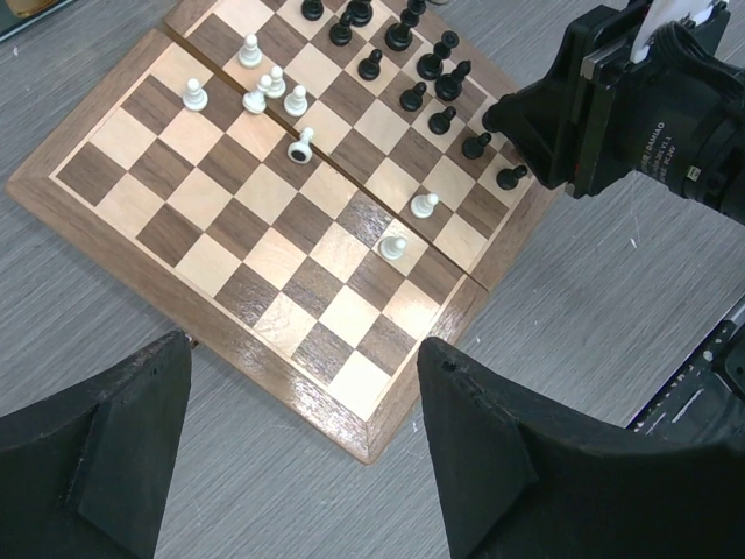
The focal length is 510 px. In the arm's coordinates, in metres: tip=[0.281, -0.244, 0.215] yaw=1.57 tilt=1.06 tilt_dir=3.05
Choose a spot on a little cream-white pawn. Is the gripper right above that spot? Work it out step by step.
Little cream-white pawn: at (196, 98)
Spot straight below the gripper: (262, 360)
Error right in the image ≈ -0.047 m
Error up in the image ≈ 0.164 m
Image right, in the arm's axes = (cos(yaw), sin(yaw)) = (cos(1.57), sin(1.57)) = (0.001, 1.000)
Image up, in the arm's axes = (-sin(yaw), cos(yaw)) = (-1.000, 0.001)
Move = error right × image right + error up × image up = -0.047 × (0.001, 1.000) + 0.164 × (-1.000, 0.001) = (-0.164, -0.047) m
Target = tip + move = (0.281, -0.244) + (-0.164, -0.047) = (0.117, -0.291) m
Length of the move = √((-0.164)² + (-0.047)²) = 0.171 m
Lined up (within 0.02 m)? 0.171 ≥ 0.02, so no
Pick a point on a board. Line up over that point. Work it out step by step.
Board: at (236, 232)
Spot straight below the gripper: (262, 360)
Error right in the image ≈ -0.019 m
Error up in the image ≈ 0.081 m
Image right, in the arm's axes = (cos(yaw), sin(yaw)) = (cos(1.57), sin(1.57)) = (0.001, 1.000)
Image up, in the arm's axes = (-sin(yaw), cos(yaw)) = (-1.000, 0.001)
Move = error right × image right + error up × image up = -0.019 × (0.001, 1.000) + 0.081 × (-1.000, 0.001) = (-0.081, -0.019) m
Target = tip + move = (0.281, -0.244) + (-0.081, -0.019) = (0.200, -0.263) m
Length of the move = √((-0.081)² + (-0.019)²) = 0.083 m
Lined up before the move (within 0.02 m)? 0.083 ≥ 0.02, so no
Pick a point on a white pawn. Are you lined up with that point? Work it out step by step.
White pawn: at (295, 104)
Spot straight below the gripper: (262, 360)
Error right in the image ≈ 0.017 m
Error up in the image ≈ 0.167 m
Image right, in the arm's axes = (cos(yaw), sin(yaw)) = (cos(1.57), sin(1.57)) = (0.001, 1.000)
Image up, in the arm's axes = (-sin(yaw), cos(yaw)) = (-1.000, 0.001)
Move = error right × image right + error up × image up = 0.017 × (0.001, 1.000) + 0.167 × (-1.000, 0.001) = (-0.167, 0.017) m
Target = tip + move = (0.281, -0.244) + (-0.167, 0.017) = (0.114, -0.227) m
Length of the move = √((-0.167)² + 0.017²) = 0.168 m
Lined up (within 0.02 m)? 0.168 ≥ 0.02, so no
